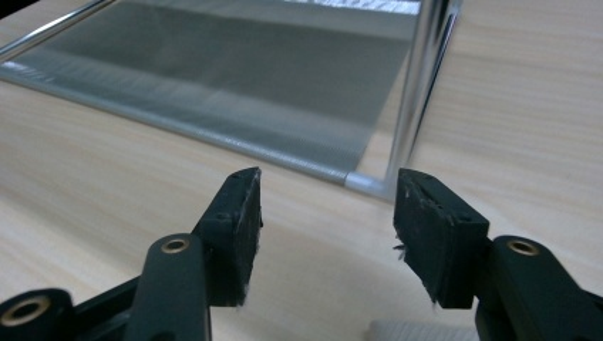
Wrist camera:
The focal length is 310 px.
which nearer pixel x=51, y=67 vs pixel x=364, y=239 - Pixel x=364, y=239
pixel x=164, y=128 camera distance - 267 millimeters
pixel x=225, y=199 distance from lens - 81 millimeters
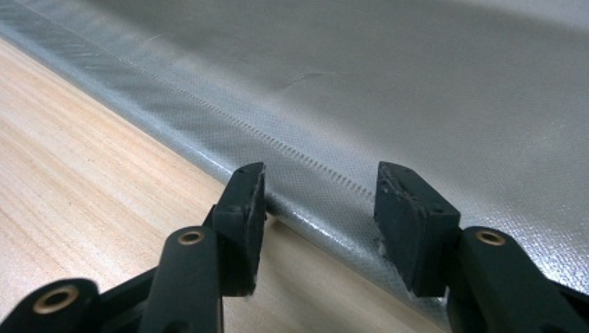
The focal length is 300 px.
which nearer pixel x=366, y=149 vs pixel x=147, y=38 - Pixel x=366, y=149
pixel x=302, y=186 camera distance - 101 millimeters
pixel x=121, y=43 distance from lens - 175 millimeters
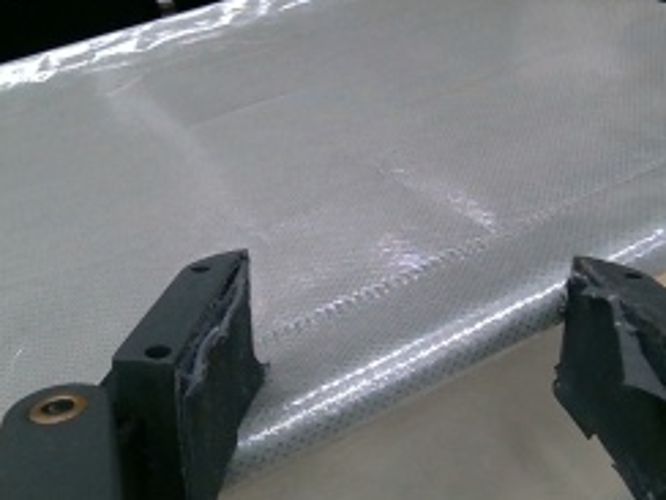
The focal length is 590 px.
which nearer pixel x=129, y=370 vs pixel x=279, y=64 - Pixel x=129, y=370
pixel x=266, y=184 camera distance - 195 millimeters
pixel x=429, y=75 distance from lens - 240 millimeters
